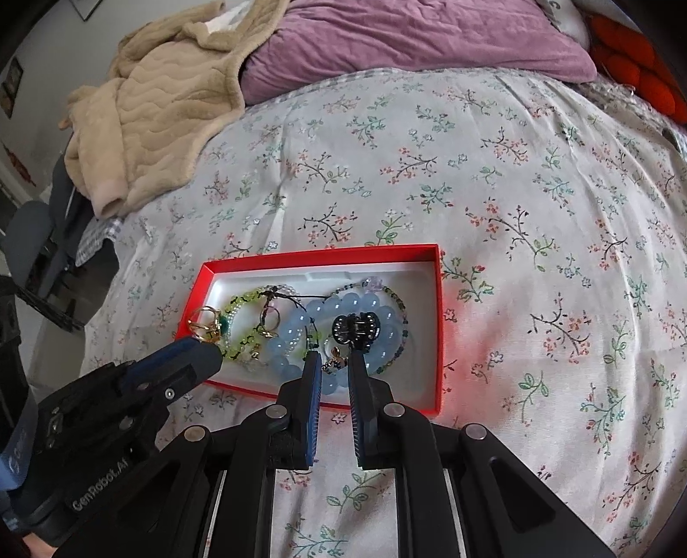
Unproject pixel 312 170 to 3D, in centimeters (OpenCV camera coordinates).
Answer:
(-3.4, -12.5, 28.8)

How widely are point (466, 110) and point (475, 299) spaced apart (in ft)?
0.773

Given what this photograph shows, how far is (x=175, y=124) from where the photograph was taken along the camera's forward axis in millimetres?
449

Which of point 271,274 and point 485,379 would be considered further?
point 271,274

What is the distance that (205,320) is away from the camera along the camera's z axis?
187 millimetres

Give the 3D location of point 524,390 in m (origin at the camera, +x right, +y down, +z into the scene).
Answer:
(0.112, 0.067, 0.126)

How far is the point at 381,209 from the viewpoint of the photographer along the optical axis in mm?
239

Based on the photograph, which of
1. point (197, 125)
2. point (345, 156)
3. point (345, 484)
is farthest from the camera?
point (197, 125)

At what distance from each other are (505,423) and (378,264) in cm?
12.7

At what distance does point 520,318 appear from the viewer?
153 mm

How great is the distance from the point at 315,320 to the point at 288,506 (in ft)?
0.450

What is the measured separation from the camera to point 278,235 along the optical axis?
262 mm

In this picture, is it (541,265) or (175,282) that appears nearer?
(541,265)

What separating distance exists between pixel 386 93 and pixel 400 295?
0.296m

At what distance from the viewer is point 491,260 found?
0.181 m

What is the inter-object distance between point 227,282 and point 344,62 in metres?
0.480

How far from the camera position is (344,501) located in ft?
0.422

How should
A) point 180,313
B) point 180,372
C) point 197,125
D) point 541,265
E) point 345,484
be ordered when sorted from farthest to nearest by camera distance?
point 197,125 > point 180,313 > point 541,265 > point 345,484 > point 180,372

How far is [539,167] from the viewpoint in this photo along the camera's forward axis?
0.661 ft

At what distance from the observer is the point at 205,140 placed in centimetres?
39.9

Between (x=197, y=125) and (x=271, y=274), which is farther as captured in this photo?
(x=197, y=125)

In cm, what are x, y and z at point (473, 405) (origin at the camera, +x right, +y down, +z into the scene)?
(8.1, 7.6, 13.7)

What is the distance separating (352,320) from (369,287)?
29mm
